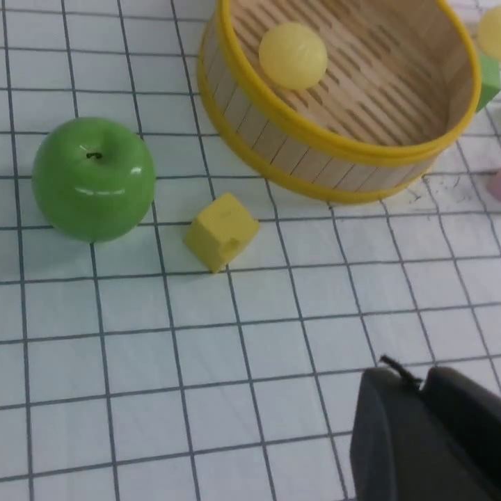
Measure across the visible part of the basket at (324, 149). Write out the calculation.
Actual size ≈ 21.6 cm
Opposite edges: (202, 101), (478, 101)
Size in the image = 478 - 202 = 276 px
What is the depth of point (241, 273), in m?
0.46
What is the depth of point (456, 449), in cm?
9.1
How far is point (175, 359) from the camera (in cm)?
41.7
